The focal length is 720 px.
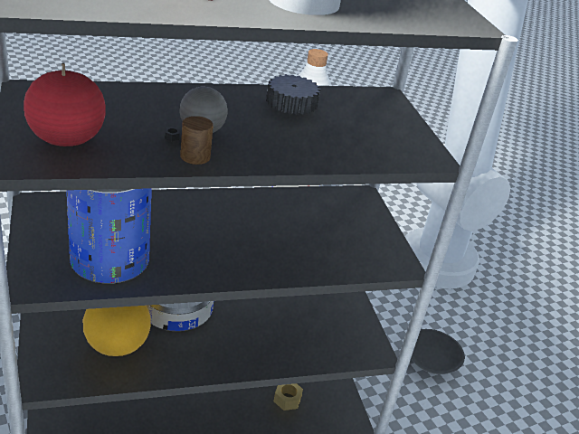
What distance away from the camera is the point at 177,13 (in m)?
0.539

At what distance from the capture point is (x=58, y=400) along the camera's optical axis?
0.719m

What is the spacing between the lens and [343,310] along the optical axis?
0.884m

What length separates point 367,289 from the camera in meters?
0.732

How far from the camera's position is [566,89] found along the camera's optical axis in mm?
1927

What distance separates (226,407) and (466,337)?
1.285 feet

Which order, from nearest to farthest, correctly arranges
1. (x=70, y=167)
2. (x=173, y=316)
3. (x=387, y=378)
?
(x=70, y=167) < (x=173, y=316) < (x=387, y=378)

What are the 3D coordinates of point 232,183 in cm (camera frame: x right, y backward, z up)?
(-4.9, -61.4, 2.8)

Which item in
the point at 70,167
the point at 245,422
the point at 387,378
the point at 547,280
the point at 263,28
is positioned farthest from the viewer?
the point at 547,280

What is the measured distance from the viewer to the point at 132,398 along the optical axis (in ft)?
2.440

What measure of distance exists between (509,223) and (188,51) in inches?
35.13

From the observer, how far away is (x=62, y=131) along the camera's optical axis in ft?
1.903

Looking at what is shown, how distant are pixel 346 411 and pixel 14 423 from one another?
0.405 metres

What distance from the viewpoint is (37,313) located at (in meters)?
0.810

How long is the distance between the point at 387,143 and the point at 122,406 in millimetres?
464

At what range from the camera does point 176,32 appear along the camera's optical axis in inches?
20.60

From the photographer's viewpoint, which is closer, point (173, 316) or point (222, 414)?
point (173, 316)

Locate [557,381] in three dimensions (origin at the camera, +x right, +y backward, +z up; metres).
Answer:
(0.384, -1.036, -0.235)

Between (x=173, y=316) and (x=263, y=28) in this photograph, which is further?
(x=173, y=316)

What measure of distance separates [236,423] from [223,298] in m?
0.261

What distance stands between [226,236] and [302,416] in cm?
28.8

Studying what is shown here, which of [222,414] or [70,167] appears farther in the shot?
[222,414]

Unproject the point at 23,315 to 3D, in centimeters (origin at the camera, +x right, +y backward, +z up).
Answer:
(-29.6, -80.4, -10.9)
